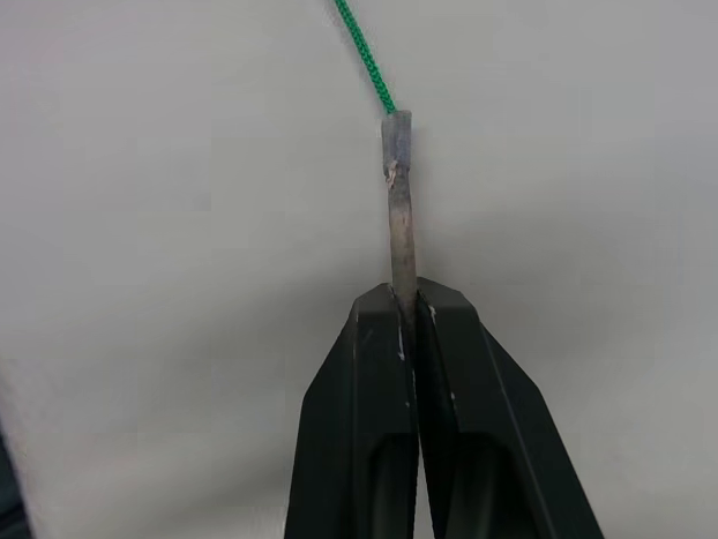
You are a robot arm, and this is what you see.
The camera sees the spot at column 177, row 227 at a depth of 10 centimetres.
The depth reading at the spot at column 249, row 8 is 10 centimetres.
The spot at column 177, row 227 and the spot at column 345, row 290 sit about 4 centimetres from each other.
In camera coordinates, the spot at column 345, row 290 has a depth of 10 centimetres.
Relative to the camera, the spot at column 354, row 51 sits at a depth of 10 centimetres.
